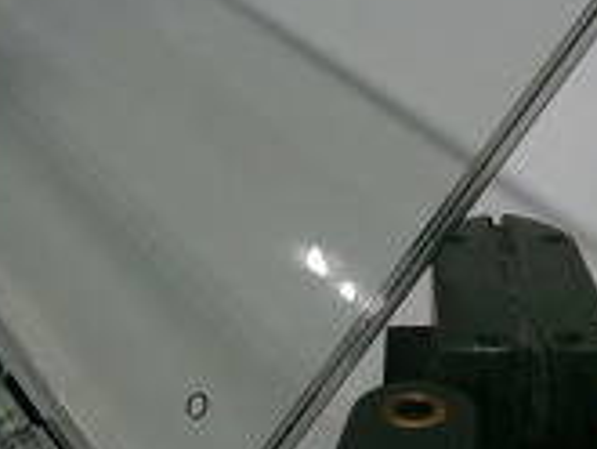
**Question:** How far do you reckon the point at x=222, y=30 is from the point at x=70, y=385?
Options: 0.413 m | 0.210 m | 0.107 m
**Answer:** 0.107 m

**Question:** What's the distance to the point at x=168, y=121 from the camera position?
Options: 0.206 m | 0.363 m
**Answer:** 0.206 m

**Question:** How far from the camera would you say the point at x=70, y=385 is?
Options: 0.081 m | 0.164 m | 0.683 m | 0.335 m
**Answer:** 0.164 m

